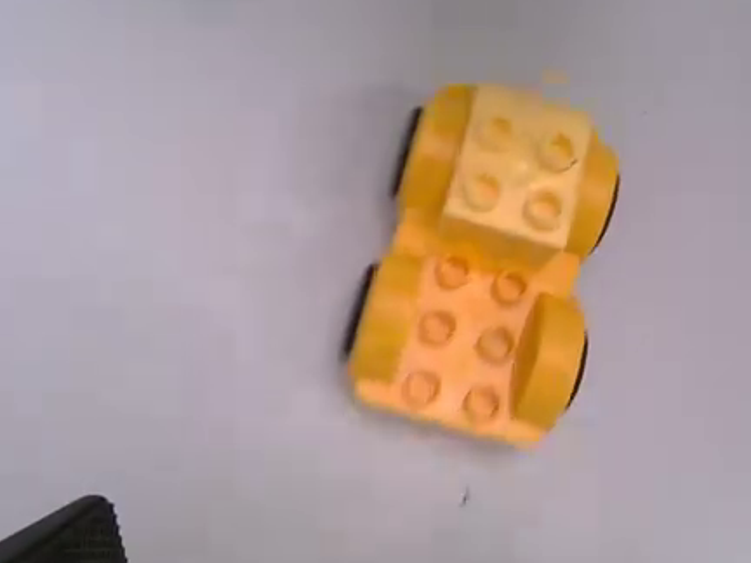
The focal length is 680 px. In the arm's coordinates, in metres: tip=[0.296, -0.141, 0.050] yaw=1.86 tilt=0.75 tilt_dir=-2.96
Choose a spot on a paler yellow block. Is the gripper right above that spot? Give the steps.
Paler yellow block: pixel (518, 172)
Going straight down, the gripper lands at: (415, 509)
Gap right in the image ≈ 0.022 m
Gap up in the image ≈ 0.079 m
Image right, in the arm's axes = (cos(yaw), sin(yaw)) = (cos(1.86), sin(1.86)) = (-0.285, 0.958)
Image up, in the arm's axes = (-sin(yaw), cos(yaw)) = (-0.958, -0.285)
Move = gap right × image right + gap up × image up = 0.022 × (-0.285, 0.958) + 0.079 × (-0.958, -0.285) = (-0.082, -0.001) m
New position = tip + move = (0.296, -0.141) + (-0.082, -0.001) = (0.214, -0.142) m
Distance to move = √((-0.082)² + (-0.001)²) = 0.082 m
Lined up (within 0.02 m)? 0.082 ≥ 0.02, so no
